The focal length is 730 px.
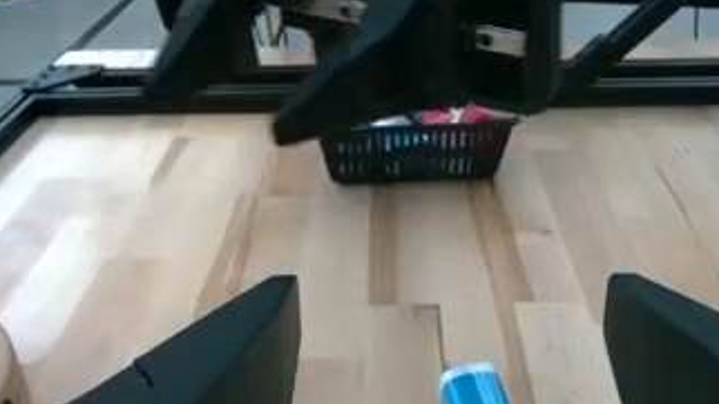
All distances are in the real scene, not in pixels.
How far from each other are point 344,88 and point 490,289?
23.1 centimetres

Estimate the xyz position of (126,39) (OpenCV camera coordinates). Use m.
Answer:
(-1.096, -0.770, 3.425)

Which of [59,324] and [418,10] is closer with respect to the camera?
[418,10]

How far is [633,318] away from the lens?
9.6 centimetres

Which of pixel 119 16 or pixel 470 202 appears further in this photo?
pixel 119 16

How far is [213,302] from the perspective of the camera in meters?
0.443

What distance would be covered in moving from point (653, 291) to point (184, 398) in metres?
0.062

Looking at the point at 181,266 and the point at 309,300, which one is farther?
the point at 181,266

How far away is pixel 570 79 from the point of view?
644mm

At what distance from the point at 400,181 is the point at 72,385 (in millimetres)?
267

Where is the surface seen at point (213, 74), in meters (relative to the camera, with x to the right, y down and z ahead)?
(-0.058, -0.051, 0.290)

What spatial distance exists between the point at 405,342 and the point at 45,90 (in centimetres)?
46.8

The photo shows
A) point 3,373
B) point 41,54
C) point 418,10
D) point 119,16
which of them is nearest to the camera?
point 418,10

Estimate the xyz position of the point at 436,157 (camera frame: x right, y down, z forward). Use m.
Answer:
(0.058, -0.033, 0.535)

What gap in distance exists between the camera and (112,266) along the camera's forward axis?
48.0cm

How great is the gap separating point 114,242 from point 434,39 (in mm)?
324

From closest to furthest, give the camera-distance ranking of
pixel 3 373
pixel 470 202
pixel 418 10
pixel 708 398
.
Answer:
1. pixel 708 398
2. pixel 418 10
3. pixel 3 373
4. pixel 470 202

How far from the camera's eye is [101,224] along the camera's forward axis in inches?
20.58

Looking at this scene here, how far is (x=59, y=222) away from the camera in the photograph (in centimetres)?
52.8

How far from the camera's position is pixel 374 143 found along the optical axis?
52.6cm

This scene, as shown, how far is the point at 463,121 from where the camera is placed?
1.697 ft

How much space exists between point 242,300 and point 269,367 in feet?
0.038

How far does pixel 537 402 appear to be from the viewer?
36.1 centimetres
